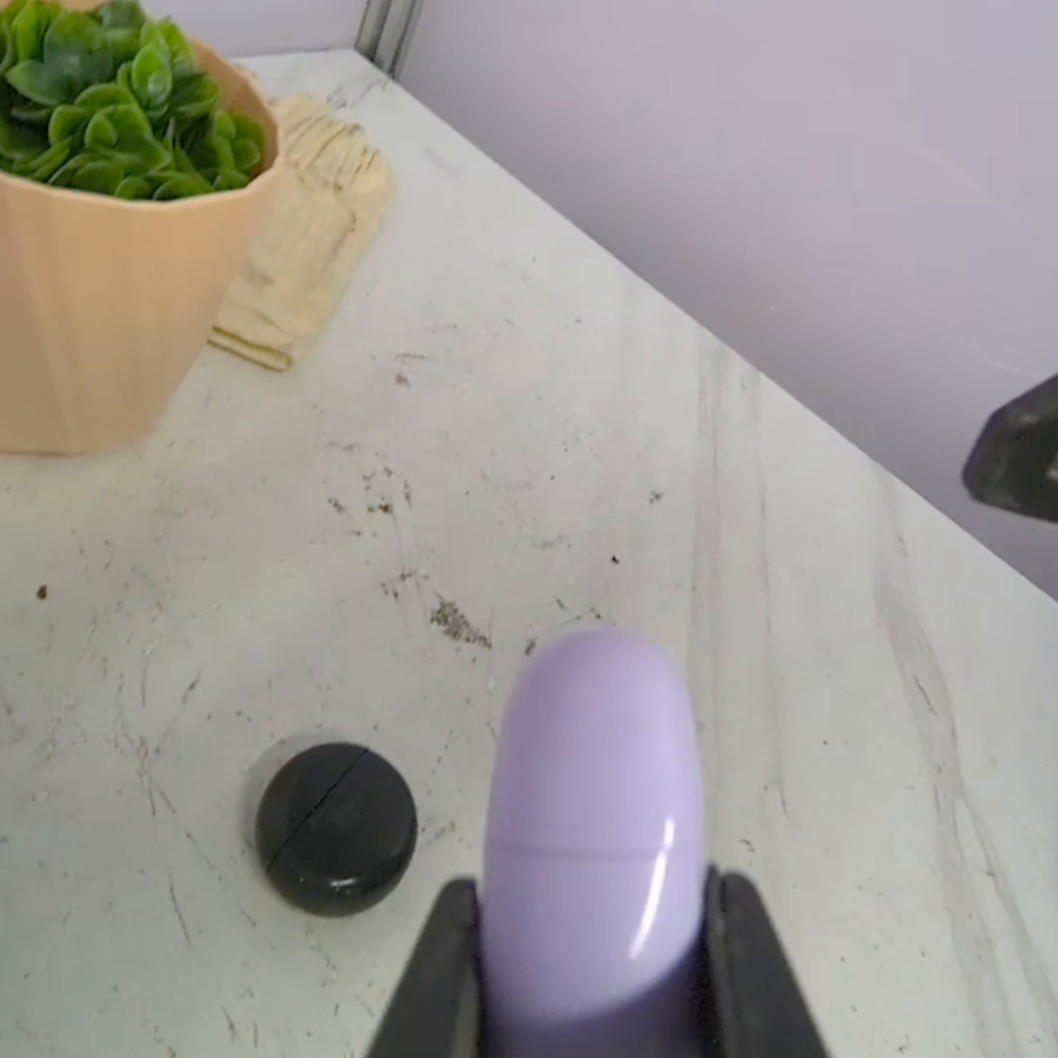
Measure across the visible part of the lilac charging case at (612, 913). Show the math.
Physical span ≈ 1.9 cm
Edge pixels: (480, 910), (700, 915)
Apparent span = √((700 − 480)² + (915 − 910)²) = 220 px
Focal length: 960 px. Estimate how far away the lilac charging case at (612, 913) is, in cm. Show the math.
Depth = focal length × physical span ÷ apparent span = 960 × 1.9 ÷ 220 = 8.3 cm
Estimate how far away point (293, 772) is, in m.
0.300
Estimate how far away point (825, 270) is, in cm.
70.5
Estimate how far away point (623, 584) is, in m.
0.455
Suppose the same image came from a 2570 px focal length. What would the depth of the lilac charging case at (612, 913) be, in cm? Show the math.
Depth = focal length × physical span ÷ apparent span = 2570 × 1.9 ÷ 220 = 22.2 cm
